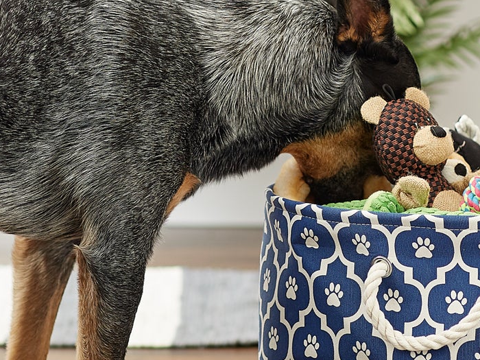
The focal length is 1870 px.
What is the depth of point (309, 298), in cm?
209.4
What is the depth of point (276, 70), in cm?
213.7
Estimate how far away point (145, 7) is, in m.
2.120
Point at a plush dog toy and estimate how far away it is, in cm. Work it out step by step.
Location: (415, 151)
Opposite edges: (380, 97), (451, 210)
Apparent size = √((451 − 380)² + (210 − 97)²) = 133 px
Real size ≈ 15.3 cm
Depth = focal length × real size / apparent size = 1870 × 15.3 / 133 = 215.1 cm
